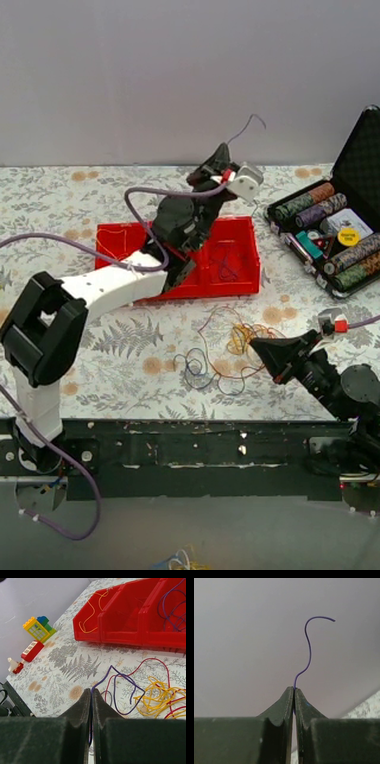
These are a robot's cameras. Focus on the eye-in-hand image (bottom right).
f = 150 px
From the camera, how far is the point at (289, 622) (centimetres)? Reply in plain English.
Its depth is about 41.5 cm.

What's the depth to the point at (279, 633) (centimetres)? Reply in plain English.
Somewhere near 42.0 cm.

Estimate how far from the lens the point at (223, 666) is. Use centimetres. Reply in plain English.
42.4 cm, roughly.

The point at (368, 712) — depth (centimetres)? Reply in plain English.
That's 47.8 cm.

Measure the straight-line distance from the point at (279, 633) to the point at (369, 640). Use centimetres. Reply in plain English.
It comes to 28.9 cm.

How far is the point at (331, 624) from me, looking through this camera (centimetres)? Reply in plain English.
I'd estimate 43.5 cm.

